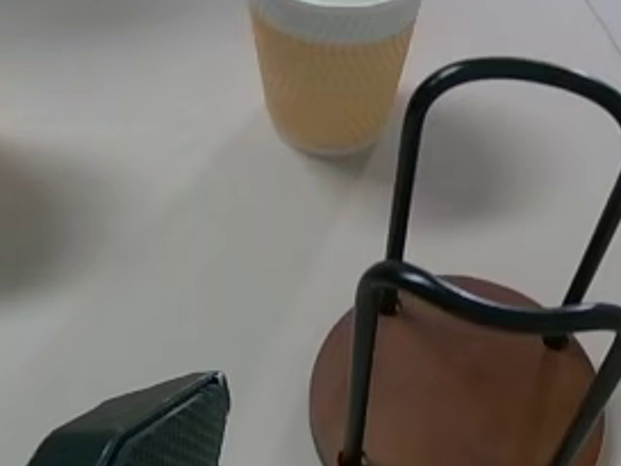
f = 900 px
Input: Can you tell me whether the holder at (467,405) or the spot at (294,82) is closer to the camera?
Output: the holder at (467,405)
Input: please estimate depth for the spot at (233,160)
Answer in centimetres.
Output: 37.0 centimetres
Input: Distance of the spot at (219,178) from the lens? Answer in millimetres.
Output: 363 millimetres
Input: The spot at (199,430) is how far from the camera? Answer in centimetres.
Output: 9.6 centimetres
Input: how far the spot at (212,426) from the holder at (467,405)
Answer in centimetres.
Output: 21.1 centimetres
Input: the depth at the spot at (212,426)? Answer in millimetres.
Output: 100 millimetres
